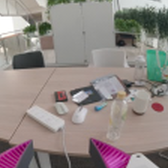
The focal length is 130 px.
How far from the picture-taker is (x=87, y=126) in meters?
0.606

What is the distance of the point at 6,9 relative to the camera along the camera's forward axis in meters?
4.068

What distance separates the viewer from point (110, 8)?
2.782m

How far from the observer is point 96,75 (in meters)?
1.150

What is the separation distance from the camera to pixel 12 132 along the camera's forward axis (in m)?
0.544

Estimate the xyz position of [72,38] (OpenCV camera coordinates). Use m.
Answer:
(-0.245, -1.129, 3.101)

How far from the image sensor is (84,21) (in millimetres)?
2934

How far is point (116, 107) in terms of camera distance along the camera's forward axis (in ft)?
1.462

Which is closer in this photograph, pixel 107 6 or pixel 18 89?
pixel 18 89

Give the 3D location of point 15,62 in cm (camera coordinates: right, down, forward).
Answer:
(-94.5, -32.0, 165.4)

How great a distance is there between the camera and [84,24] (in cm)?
296.3

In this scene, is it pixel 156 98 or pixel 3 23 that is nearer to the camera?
pixel 156 98

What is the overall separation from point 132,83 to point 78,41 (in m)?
2.447

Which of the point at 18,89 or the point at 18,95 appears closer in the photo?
the point at 18,95

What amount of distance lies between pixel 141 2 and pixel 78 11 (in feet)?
19.060

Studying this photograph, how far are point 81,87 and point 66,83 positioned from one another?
160mm

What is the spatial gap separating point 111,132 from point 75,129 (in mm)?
179
